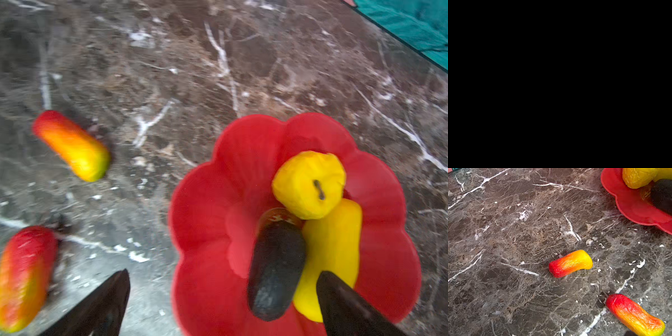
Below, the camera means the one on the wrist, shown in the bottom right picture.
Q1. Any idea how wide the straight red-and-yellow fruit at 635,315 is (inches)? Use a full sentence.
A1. The estimated width of the straight red-and-yellow fruit at 635,315 is 1.4 in.

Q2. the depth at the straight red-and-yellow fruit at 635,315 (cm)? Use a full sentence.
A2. The camera is separated from the straight red-and-yellow fruit at 635,315 by 26.3 cm.

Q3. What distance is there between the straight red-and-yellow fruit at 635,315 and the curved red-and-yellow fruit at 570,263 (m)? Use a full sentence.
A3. Between the straight red-and-yellow fruit at 635,315 and the curved red-and-yellow fruit at 570,263, the distance is 0.125 m.

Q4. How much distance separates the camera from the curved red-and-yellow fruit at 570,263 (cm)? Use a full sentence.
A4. Along the camera's viewing axis, the curved red-and-yellow fruit at 570,263 is 31.9 cm out.

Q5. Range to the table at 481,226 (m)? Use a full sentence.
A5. The z-distance from the camera to the table at 481,226 is 0.411 m.

